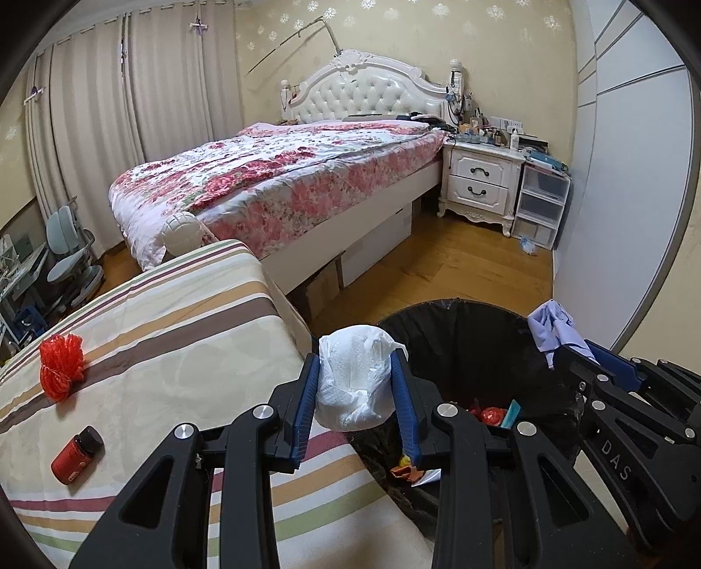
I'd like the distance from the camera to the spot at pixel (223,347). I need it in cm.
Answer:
20.3 cm
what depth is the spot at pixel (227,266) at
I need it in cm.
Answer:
30.3 cm
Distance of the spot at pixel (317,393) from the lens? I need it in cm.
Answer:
10.5 cm
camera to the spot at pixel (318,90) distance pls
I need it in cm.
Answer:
201.1 cm
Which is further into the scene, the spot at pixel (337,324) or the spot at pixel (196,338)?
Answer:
The spot at pixel (337,324)
